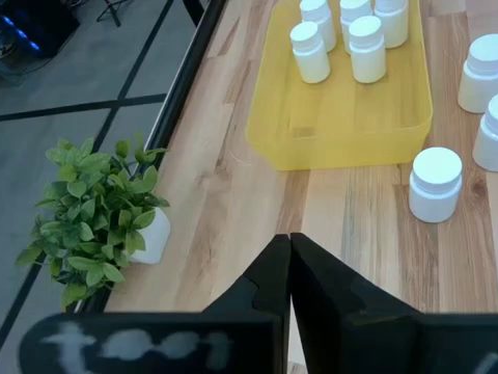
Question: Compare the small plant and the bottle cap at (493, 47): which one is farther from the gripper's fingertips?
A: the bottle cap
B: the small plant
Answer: A

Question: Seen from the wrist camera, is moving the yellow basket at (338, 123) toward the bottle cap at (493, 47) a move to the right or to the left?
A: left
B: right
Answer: B

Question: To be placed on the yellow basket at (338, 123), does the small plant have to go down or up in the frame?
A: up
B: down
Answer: A

